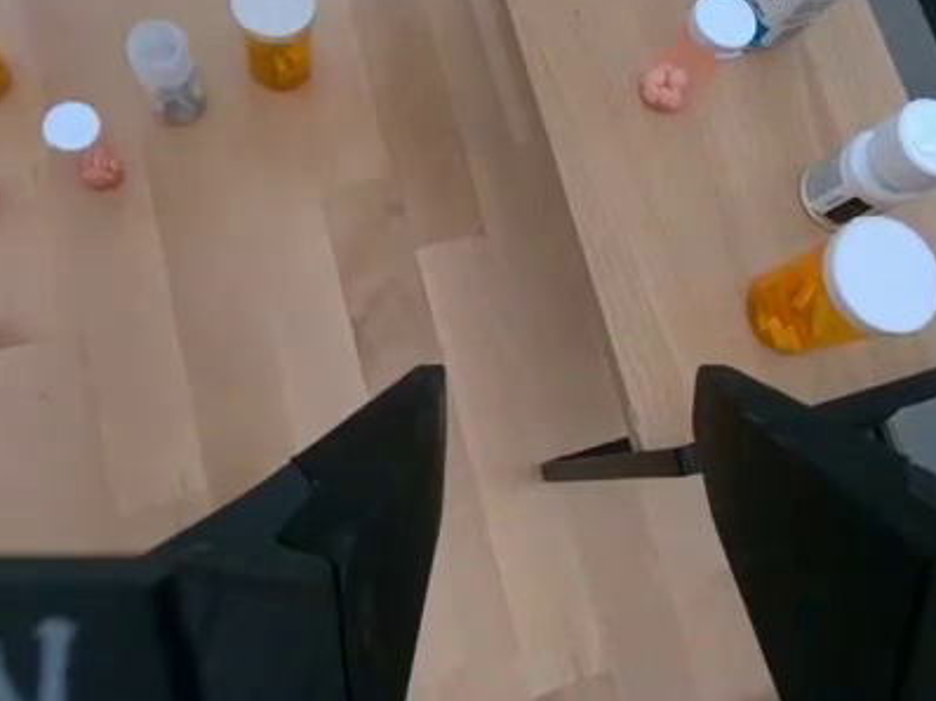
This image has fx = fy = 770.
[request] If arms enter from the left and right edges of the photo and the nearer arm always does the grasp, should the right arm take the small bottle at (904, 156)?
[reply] yes
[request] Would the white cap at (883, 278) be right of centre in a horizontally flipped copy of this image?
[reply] no
